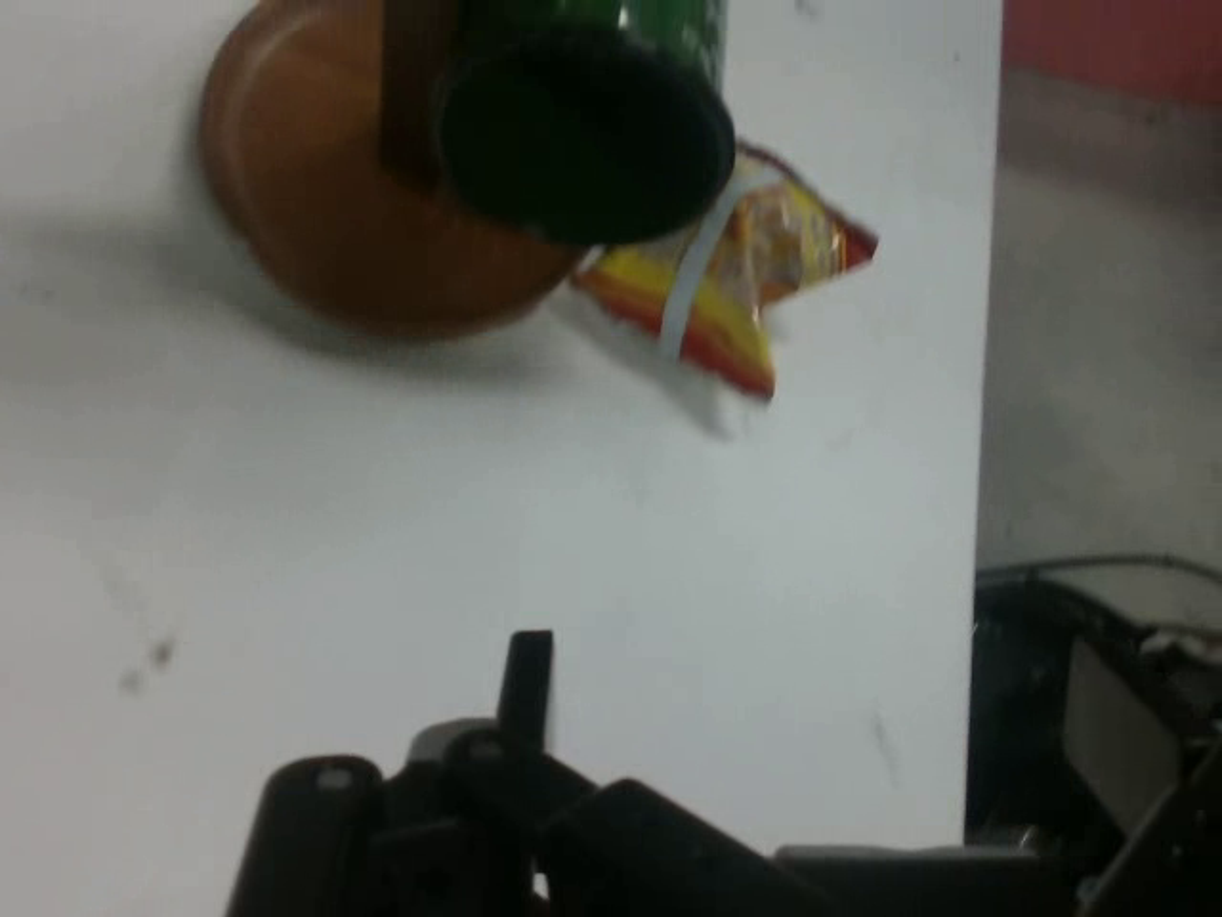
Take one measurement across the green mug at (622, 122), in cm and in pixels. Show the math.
Real span ≈ 8.8 cm
Edge pixels: (432, 122), (732, 122)
Apparent span = 732 - 432 = 300 px
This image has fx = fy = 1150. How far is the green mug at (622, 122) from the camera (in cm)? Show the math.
Depth = focal length · real span / apparent span = 1150 · 8.8 / 300 = 33.7 cm
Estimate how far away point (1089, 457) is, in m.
1.133
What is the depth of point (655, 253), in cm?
41.6
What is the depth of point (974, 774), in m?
0.824
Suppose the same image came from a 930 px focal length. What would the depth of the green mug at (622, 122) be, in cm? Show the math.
Depth = focal length · real span / apparent span = 930 · 8.8 / 300 = 27.3 cm
